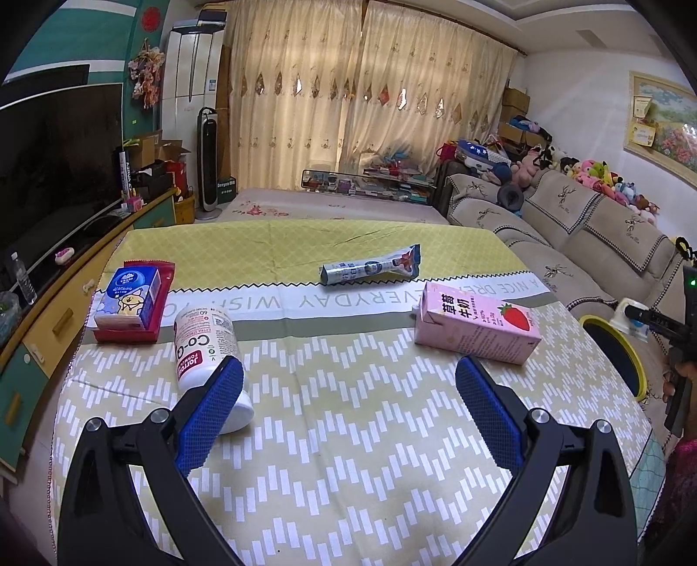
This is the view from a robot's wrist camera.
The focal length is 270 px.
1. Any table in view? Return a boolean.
true
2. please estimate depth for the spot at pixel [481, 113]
Somewhere near 2.15 m.
